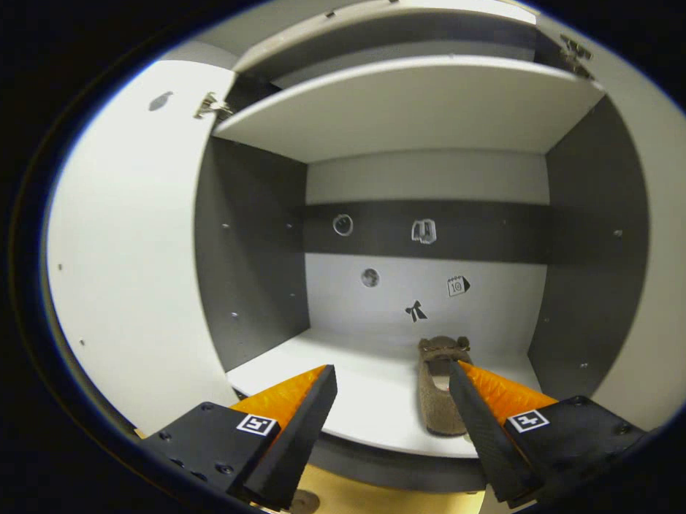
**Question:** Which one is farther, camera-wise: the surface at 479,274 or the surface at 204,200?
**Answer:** The surface at 479,274

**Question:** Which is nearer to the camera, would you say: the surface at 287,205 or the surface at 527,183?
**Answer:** The surface at 527,183

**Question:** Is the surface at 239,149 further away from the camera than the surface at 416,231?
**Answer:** No

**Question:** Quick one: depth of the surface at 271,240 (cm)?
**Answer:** 44.2 centimeters

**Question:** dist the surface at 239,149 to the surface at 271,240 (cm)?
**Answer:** 20.6 centimeters

